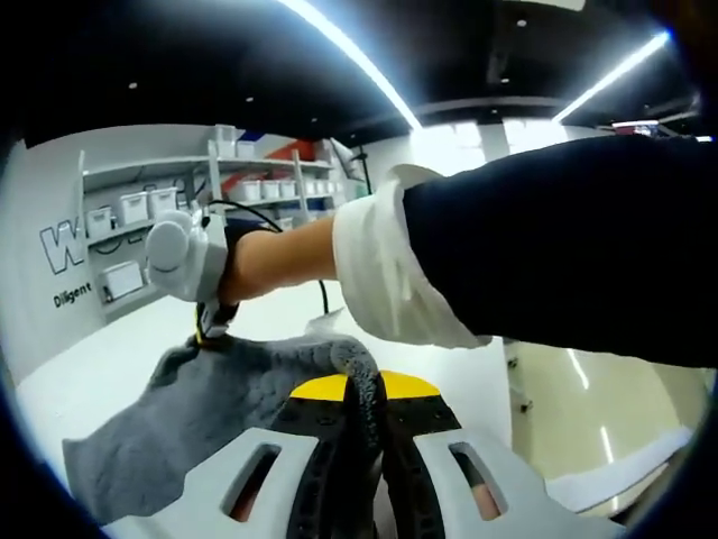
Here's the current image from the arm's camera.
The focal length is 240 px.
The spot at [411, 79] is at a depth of 115 in.
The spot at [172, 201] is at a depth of 63 in.
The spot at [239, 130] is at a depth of 116 in.
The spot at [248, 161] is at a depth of 98 in.
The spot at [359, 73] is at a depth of 98 in.
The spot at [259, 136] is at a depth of 129 in.
